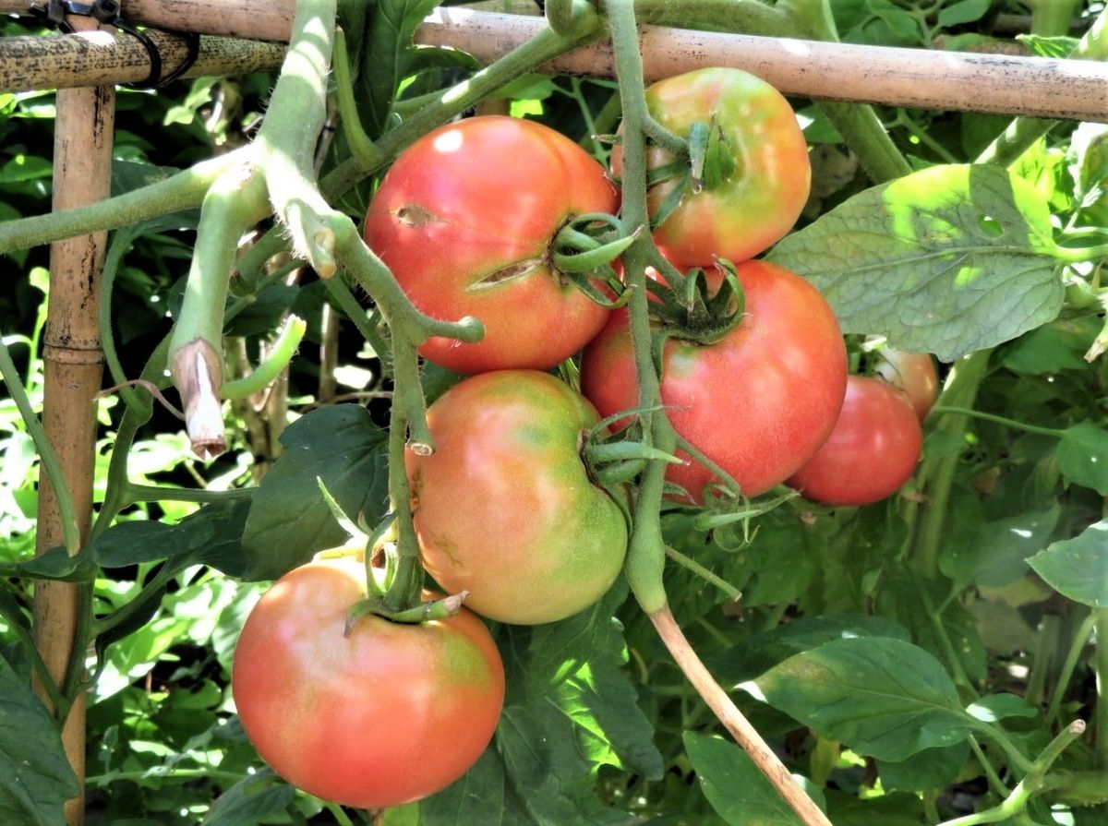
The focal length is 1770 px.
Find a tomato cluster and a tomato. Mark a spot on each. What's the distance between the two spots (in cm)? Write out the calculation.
Tomato cluster: at (543, 428), depth ≈ 49.4 cm
Tomato: at (362, 692), depth ≈ 50.8 cm
Difference across the image ≈ 9.2 cm
Depth difference = 50.8 - 49.4 = 1.4 cm
Distance = √(difference across the image² + depth difference²) = √(9.2² + 1.4²) = 9.3 cm
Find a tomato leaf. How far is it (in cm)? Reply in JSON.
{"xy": [935, 260], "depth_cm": 59.8}
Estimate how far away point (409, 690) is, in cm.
50.9
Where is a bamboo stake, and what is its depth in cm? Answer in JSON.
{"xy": [73, 378], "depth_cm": 64.9}
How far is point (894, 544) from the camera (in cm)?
79.8
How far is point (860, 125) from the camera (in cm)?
65.8
